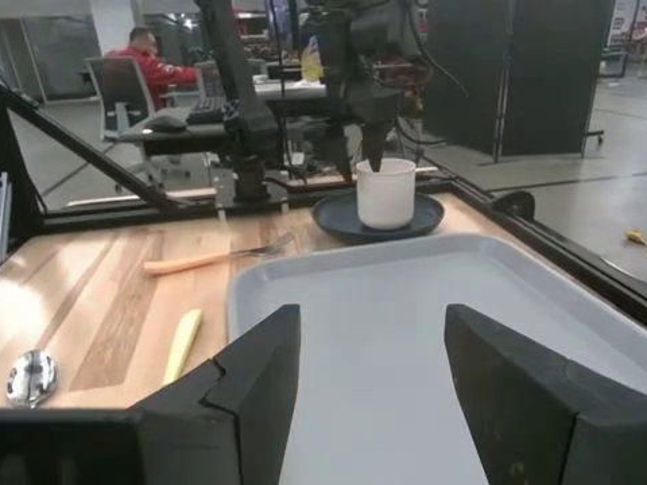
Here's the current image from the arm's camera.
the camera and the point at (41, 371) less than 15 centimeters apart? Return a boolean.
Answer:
false
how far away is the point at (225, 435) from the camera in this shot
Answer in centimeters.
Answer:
It's about 5 centimeters away.
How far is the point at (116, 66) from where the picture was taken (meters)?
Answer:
2.89 meters from the camera.
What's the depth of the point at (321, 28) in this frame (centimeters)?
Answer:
It's about 54 centimeters away.
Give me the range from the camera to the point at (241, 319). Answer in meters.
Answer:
Around 0.43 meters.
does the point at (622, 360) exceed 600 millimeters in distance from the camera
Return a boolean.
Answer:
false
